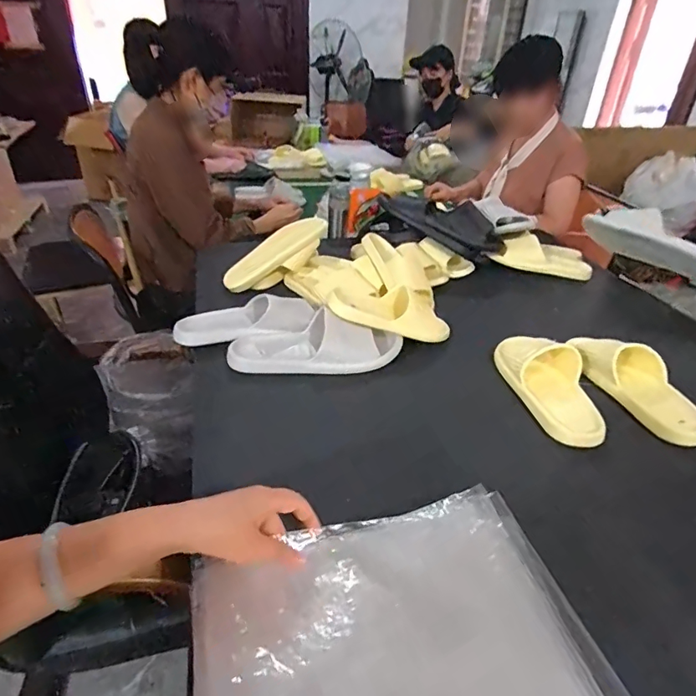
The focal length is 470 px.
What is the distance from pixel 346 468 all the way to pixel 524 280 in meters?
0.680

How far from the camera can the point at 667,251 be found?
108.0 cm

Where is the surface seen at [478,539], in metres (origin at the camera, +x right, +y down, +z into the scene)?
(0.130, 0.190, 0.468)

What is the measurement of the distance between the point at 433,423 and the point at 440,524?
0.318 m

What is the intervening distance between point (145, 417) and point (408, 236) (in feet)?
2.439

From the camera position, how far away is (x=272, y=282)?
1050 millimetres

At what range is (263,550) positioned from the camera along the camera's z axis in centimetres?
41.3

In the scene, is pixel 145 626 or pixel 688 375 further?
pixel 688 375

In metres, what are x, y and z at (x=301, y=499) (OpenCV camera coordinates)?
(-0.046, 0.149, 0.463)

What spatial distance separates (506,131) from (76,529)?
7.646 ft

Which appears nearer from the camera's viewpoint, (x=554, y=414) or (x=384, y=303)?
(x=554, y=414)

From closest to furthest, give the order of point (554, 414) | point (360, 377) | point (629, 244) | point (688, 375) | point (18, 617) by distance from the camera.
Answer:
1. point (18, 617)
2. point (554, 414)
3. point (360, 377)
4. point (688, 375)
5. point (629, 244)

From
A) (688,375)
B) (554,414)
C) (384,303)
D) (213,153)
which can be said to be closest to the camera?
(554,414)

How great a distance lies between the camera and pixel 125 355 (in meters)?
1.074

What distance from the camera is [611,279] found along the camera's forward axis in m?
1.146

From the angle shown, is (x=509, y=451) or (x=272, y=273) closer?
(x=509, y=451)

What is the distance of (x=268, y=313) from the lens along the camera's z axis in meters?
0.829

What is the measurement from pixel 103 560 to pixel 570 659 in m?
0.394

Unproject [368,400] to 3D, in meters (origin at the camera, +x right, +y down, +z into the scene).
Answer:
(0.035, 0.088, 0.795)

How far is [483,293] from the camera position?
111.4 cm

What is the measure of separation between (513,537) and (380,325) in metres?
0.412

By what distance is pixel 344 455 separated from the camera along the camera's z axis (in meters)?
0.812

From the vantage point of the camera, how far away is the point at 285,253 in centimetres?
102.5
